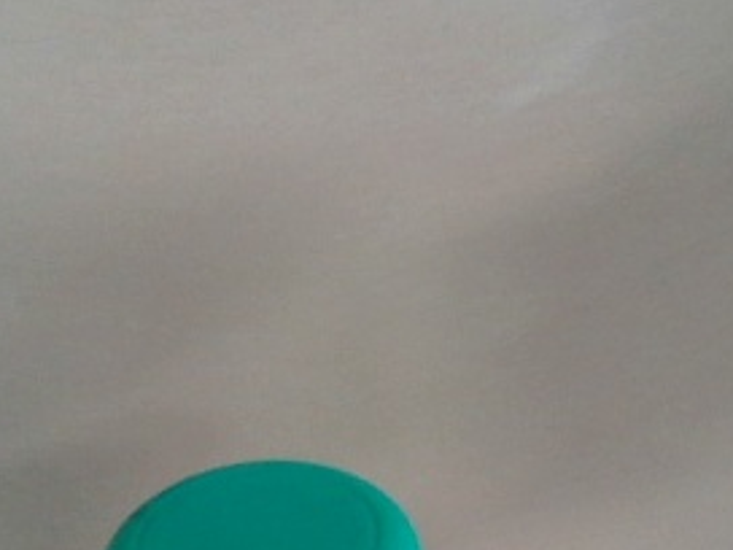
how about pixel (119, 349), is it farther than 30 centimetres from the camera

no

How far does the camera sit from pixel (184, 500) in cm?

about 13.7 centimetres

depth of pixel (375, 513)
(Unit: cm)

about 13.3 centimetres

depth from camera for pixel (160, 76)
(Unit: cm)

about 21.3 centimetres

How far off is pixel (470, 273) from whoever took this picture in cm?

about 23.2 centimetres

